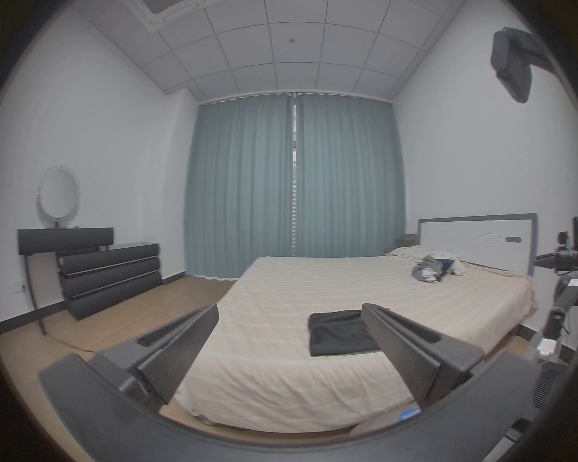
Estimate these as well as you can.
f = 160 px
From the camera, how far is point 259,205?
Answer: about 2.06 metres
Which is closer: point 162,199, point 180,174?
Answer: point 162,199
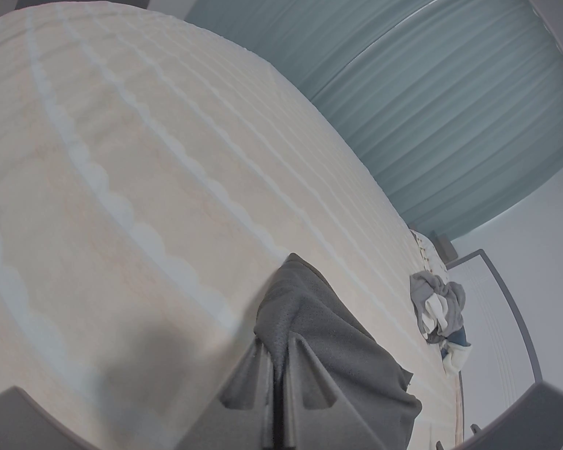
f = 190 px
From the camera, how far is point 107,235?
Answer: about 0.08 metres
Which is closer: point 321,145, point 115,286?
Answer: point 115,286
